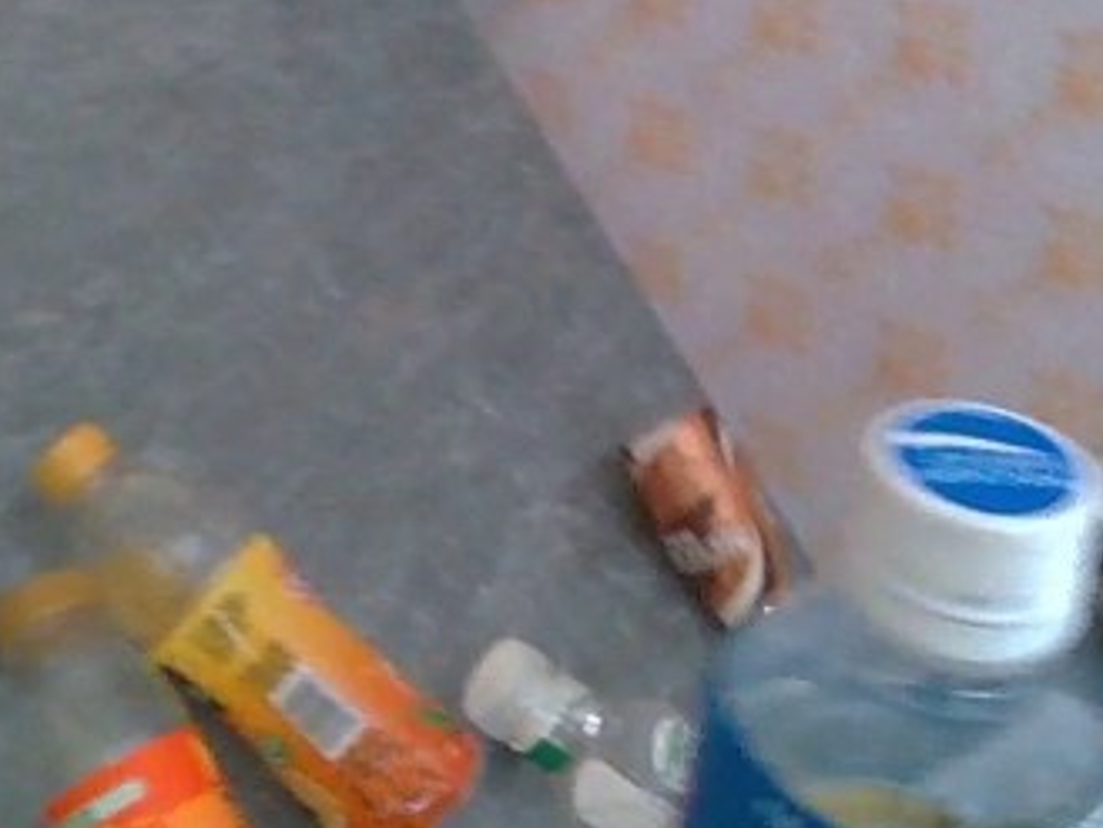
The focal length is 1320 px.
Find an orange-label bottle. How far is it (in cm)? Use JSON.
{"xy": [360, 745], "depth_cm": 48.7}
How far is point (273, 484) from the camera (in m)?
0.594
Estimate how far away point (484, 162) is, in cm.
80.6
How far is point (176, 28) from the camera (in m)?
0.712
